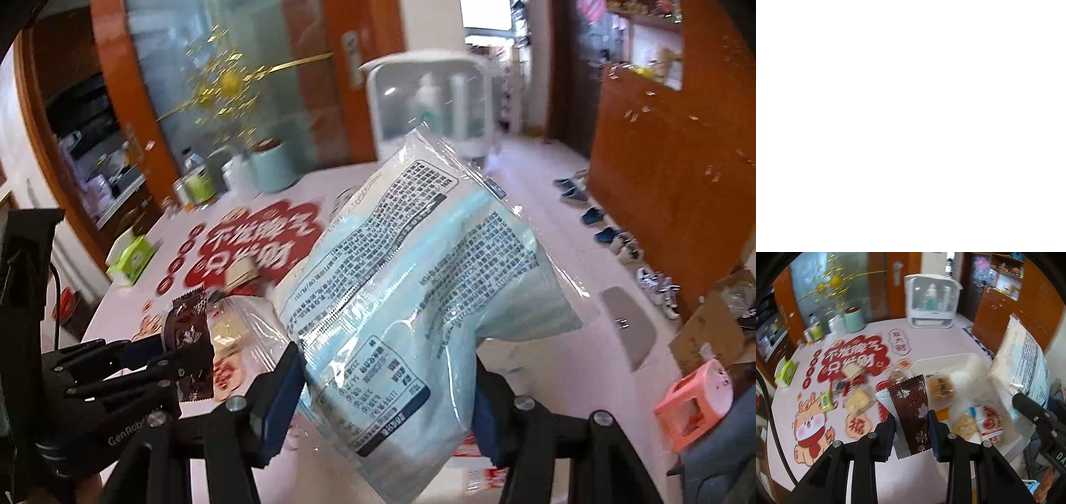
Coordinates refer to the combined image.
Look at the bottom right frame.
What depth would a depth sensor at the camera report for the brown snowflake-printed wrapper at (911, 407)?
4.3 inches
Which is nearest the camera out of the spot at pixel (983, 318) and the white bin at (942, 361)?
The white bin at (942, 361)
Determine whether the spot at pixel (951, 440) is positioned farther from the camera than the spot at pixel (879, 375). Answer yes or no.
No
i need the depth for the spot at pixel (836, 380)
14.9 inches
From this vantage point, how far off is the spot at pixel (867, 390)?
14.3 inches
Estimate the real-world distance between the white bin at (942, 361) and the brown snowflake-printed wrapper at (911, 407).
10.6 inches
How far away from the viewer does the spot at pixel (952, 468) sit?
1.9 inches
the camera and the spot at pixel (884, 327) more than 40 inches apart? Answer yes or no.
No
